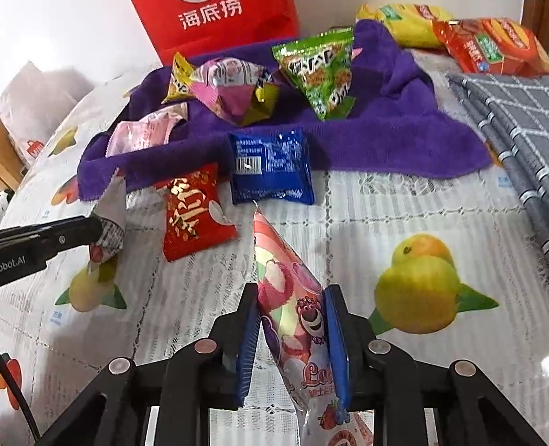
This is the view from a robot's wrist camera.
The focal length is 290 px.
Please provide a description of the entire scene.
A black gripper holds a colourful packet above a light tablecloth printed with fruit. Beyond it lie a red packet and a blue packet, and several more colourful packets rest on a purple cloth. Additional bags are visible towards the back, and part of another black gripper appears at the left with a small packet.
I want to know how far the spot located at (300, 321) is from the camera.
about 10.1 cm
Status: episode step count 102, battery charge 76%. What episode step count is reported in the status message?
The reported episode step count is 102.
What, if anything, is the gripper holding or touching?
The gripper is holding a colourful, shiny packet between its black fingers.
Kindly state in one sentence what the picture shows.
The picture shows a robotic gripper holding a shiny packet over a fruit-patterned tablecloth, with other colourful packets and a purple cloth nearby.
